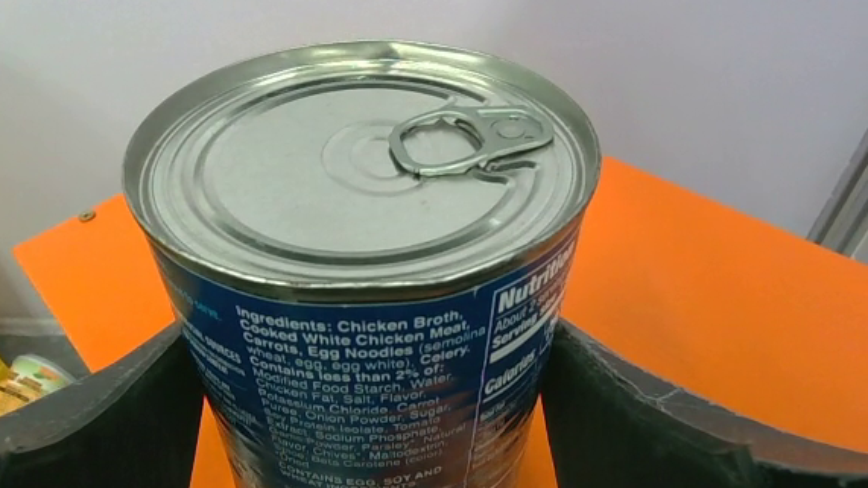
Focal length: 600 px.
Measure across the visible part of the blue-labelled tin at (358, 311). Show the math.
True size ≈ 7.1 cm
Opposite edges: (201, 372), (576, 228)
Apparent size = √((576 - 201)² + (372 - 228)²) = 402 px
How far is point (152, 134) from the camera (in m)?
0.11
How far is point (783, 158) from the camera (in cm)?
53.9
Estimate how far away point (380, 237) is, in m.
0.09
